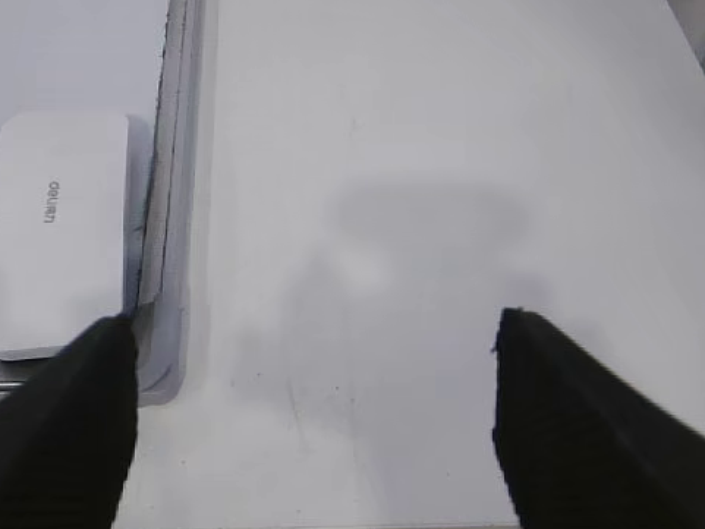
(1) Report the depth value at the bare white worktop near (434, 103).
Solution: Approx. 423 millimeters
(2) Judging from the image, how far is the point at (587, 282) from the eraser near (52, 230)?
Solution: Approx. 254 millimeters
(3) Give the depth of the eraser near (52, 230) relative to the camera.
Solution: Approx. 305 millimeters
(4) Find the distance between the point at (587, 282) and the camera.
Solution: Approx. 367 millimeters
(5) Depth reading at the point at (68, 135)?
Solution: Approx. 341 millimeters
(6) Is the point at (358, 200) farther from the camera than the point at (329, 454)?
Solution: Yes
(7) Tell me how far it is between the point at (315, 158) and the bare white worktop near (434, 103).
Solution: Approx. 84 millimeters
